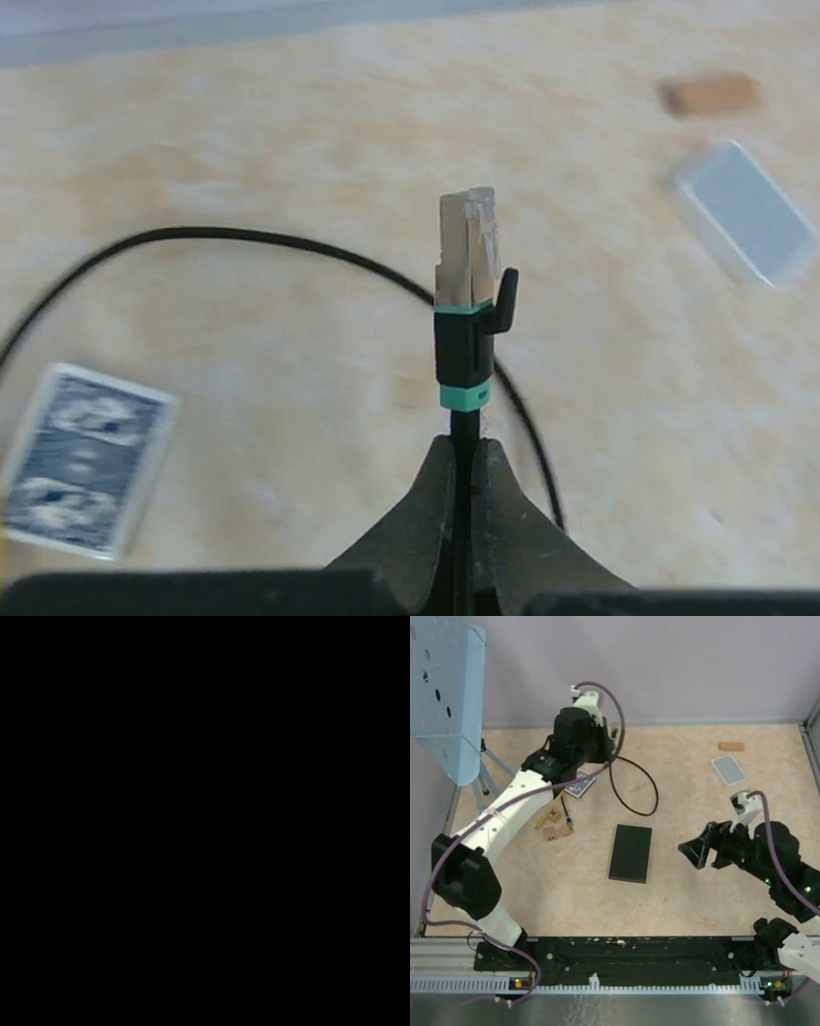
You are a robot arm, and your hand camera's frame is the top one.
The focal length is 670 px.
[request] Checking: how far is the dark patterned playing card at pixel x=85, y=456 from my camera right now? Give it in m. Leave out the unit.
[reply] 0.338
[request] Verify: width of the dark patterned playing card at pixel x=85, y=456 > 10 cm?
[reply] No.
